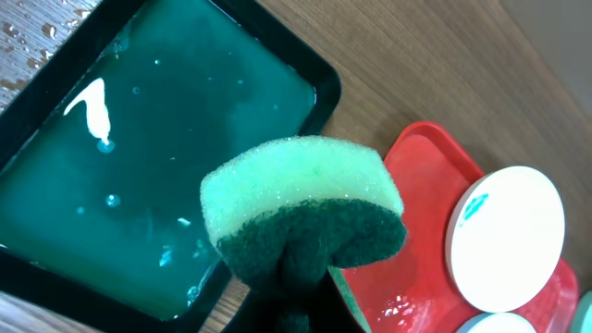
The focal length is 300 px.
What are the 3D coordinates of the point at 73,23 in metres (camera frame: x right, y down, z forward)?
(-0.177, -0.114, 0.234)

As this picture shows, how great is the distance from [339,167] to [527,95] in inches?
19.60

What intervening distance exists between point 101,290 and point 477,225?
407mm

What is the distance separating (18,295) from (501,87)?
54.6 cm

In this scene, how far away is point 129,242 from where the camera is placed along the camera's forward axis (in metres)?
0.244

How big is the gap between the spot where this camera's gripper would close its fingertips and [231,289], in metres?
0.207

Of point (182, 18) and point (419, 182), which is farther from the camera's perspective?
point (419, 182)

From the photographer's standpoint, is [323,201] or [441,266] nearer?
[323,201]

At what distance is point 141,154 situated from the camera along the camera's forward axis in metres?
0.248

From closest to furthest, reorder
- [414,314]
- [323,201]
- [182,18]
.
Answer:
1. [323,201]
2. [182,18]
3. [414,314]

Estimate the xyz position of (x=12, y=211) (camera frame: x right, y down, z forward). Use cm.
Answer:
(-20.9, 3.2, 21.8)

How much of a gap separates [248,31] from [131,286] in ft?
0.800

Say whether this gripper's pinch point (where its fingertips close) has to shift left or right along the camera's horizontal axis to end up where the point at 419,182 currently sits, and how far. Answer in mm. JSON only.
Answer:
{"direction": "right", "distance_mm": 144}

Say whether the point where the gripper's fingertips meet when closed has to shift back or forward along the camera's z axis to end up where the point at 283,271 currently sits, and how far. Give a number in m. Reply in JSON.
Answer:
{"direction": "back", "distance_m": 0.024}

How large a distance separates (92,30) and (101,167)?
10.3 cm

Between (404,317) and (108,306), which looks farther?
(404,317)

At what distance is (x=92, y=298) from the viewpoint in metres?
0.229

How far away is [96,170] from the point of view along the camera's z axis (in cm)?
23.7

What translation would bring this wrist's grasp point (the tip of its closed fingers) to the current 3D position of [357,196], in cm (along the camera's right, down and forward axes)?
(1.4, -2.8, -3.2)

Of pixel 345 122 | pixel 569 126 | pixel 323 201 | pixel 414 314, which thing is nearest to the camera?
pixel 323 201

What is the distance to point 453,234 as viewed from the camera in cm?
35.0

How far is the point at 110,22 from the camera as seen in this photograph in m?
0.226

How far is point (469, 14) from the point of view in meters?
0.390

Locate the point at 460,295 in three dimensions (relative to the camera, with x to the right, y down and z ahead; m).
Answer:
(0.205, 0.161, 0.374)

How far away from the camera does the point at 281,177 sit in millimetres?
63

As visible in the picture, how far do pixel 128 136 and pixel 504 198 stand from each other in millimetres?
432

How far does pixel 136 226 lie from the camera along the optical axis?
0.246 meters
